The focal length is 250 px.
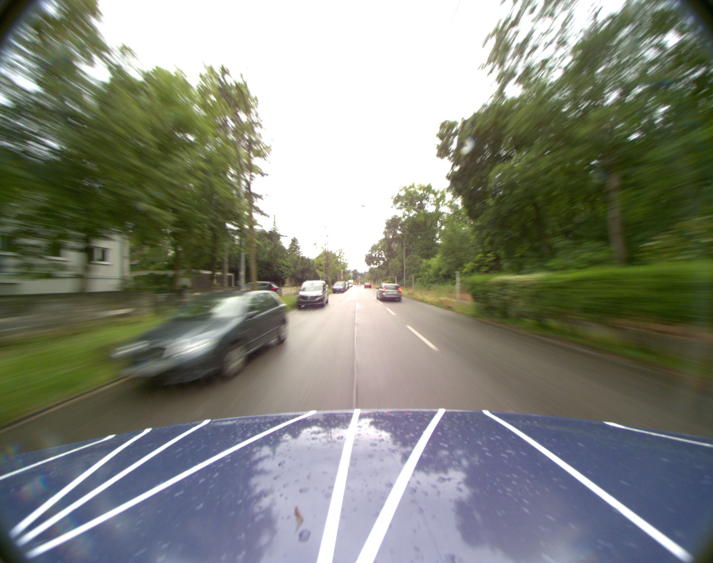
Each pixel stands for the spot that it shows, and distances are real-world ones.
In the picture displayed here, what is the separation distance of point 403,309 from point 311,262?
84.0ft

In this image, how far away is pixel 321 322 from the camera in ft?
35.1

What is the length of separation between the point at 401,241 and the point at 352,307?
48579 millimetres

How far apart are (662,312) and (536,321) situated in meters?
3.00

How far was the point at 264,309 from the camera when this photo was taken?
5.92 meters

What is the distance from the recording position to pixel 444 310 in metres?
14.5

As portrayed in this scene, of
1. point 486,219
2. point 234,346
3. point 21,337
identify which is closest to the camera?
point 234,346

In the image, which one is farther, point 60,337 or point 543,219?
point 543,219

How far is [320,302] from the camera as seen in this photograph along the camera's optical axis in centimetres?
1618

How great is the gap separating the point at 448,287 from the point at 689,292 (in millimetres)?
24319

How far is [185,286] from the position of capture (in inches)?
792

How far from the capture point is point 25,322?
6.31m

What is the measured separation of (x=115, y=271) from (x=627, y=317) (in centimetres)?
2817

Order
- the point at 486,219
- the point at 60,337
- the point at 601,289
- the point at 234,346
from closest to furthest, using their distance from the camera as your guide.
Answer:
1. the point at 234,346
2. the point at 601,289
3. the point at 60,337
4. the point at 486,219

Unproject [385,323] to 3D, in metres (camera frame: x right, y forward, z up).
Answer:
(1.10, 9.92, -1.56)

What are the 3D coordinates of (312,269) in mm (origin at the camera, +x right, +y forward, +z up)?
(-6428, 35838, 2133)

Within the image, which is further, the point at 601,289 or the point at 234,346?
the point at 601,289

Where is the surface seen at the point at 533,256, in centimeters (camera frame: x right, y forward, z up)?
(1208, 1721, 193)

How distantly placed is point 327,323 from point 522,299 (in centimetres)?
686

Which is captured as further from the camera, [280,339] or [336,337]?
[336,337]

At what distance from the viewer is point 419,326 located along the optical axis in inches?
364

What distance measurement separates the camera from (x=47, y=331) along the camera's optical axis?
22.2ft

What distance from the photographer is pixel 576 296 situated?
5.68 metres
